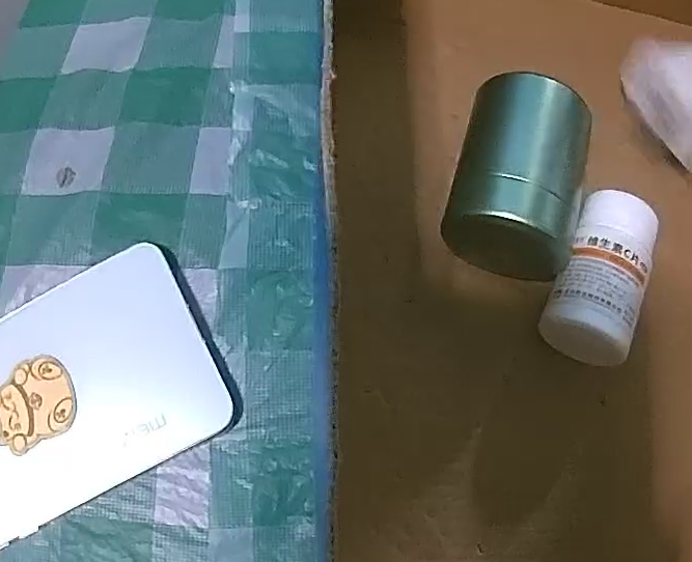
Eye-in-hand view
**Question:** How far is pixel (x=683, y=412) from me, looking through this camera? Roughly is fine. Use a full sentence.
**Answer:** The photo places pixel (x=683, y=412) at a depth of 216 millimeters.

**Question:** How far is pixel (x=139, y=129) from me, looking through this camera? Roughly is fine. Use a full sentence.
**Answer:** The photo places pixel (x=139, y=129) at a depth of 242 millimeters.

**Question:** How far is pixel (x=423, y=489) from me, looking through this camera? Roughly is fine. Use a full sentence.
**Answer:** The photo places pixel (x=423, y=489) at a depth of 201 millimeters.

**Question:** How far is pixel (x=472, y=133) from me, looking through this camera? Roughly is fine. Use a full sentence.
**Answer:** The photo places pixel (x=472, y=133) at a depth of 213 millimeters.

